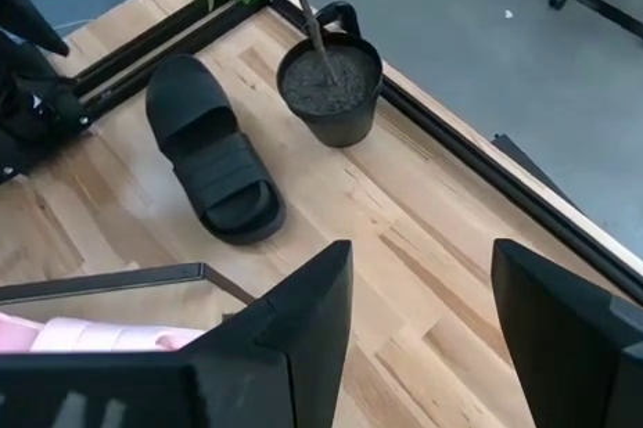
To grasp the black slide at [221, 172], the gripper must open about 9.0 centimetres.
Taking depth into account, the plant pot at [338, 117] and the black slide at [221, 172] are 14.8 centimetres apart.
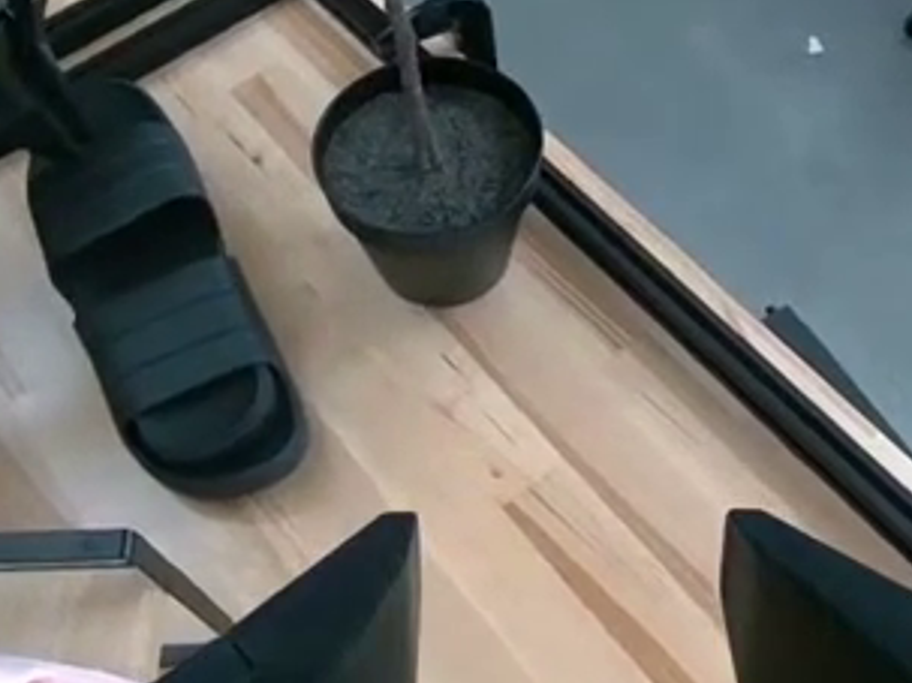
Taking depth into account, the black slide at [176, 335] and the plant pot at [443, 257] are 14.7 centimetres apart.
